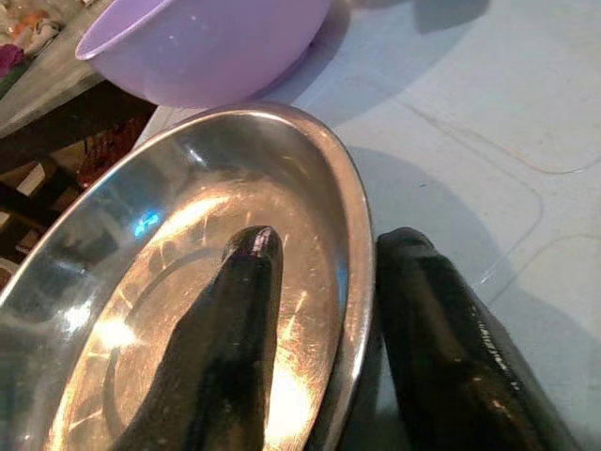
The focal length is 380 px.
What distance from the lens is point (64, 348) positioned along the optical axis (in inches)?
6.83

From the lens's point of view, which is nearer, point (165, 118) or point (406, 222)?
point (406, 222)

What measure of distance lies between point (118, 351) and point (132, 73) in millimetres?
117

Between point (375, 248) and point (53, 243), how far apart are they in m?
0.161

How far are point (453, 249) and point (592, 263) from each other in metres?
0.029

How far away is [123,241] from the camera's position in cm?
18.8

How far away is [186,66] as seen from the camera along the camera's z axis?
0.151 meters

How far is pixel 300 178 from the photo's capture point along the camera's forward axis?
0.140 m

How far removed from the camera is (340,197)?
101 millimetres

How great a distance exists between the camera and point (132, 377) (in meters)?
0.148

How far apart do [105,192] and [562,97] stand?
18.5cm

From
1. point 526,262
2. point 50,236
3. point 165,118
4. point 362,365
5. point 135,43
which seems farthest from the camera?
point 165,118

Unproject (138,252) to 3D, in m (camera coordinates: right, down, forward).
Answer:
(-0.080, 0.015, 0.187)

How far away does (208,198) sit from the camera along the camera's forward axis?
0.178 m

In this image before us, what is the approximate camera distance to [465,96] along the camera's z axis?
0.125 metres

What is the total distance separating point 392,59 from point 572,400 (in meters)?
0.132

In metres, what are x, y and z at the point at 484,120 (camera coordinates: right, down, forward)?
(0.057, -0.031, 0.116)

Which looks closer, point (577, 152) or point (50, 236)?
point (577, 152)

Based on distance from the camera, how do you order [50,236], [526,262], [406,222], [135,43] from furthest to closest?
[50,236] → [135,43] → [406,222] → [526,262]

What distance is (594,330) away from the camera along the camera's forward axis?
0.077 metres

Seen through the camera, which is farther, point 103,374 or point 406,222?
point 103,374

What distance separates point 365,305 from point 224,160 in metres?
0.111

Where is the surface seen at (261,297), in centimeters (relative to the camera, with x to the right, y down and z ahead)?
(-0.7, 1.4, 7.1)
